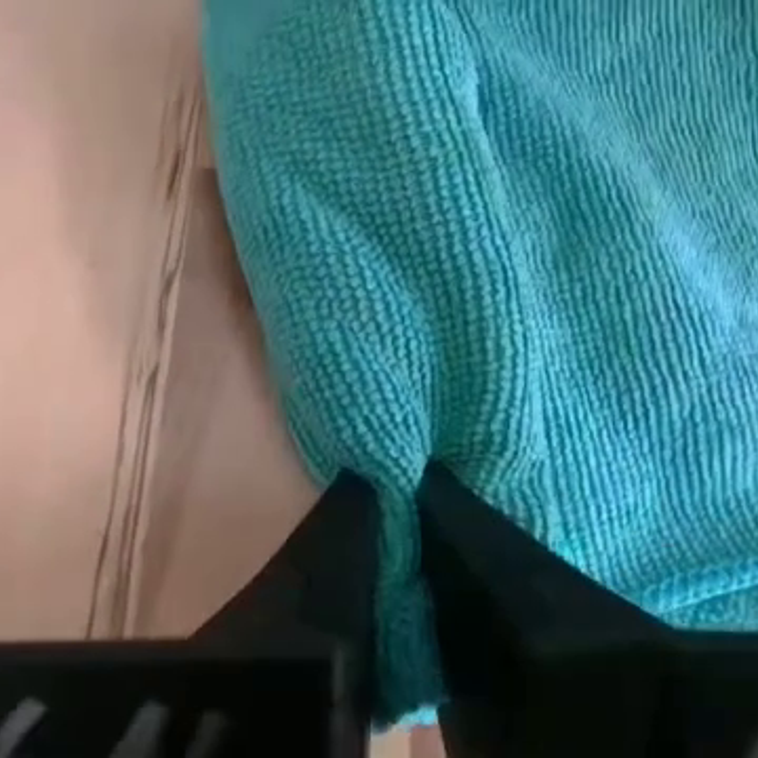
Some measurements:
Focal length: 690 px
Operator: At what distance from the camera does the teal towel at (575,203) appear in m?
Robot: 0.119
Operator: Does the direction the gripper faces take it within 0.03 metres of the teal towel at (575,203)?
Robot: no
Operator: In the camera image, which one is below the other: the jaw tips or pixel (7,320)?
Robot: the jaw tips
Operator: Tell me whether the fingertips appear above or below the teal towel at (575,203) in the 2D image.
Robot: below
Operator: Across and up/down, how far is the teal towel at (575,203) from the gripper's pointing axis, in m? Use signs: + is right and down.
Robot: [0.033, -0.043]
